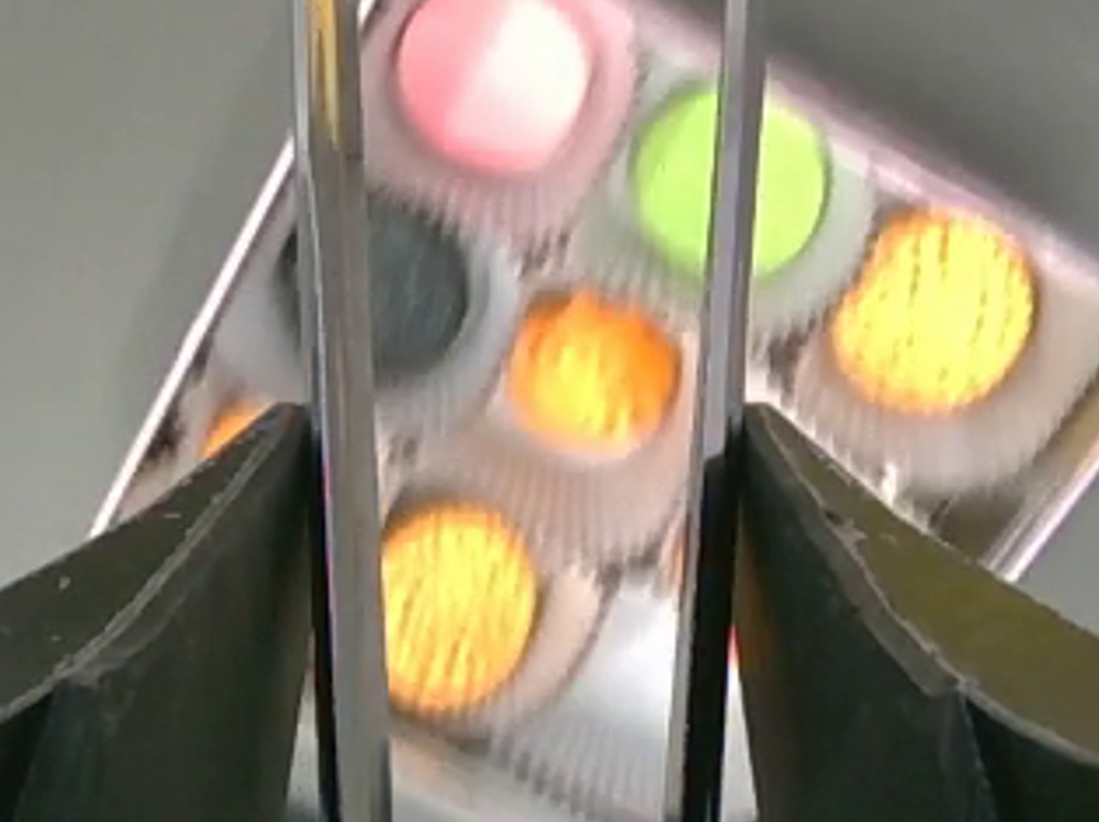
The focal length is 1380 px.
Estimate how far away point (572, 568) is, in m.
0.328
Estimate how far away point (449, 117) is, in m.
0.318
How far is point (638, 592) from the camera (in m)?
0.324
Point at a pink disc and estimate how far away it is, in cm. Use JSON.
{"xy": [491, 61], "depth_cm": 31.3}
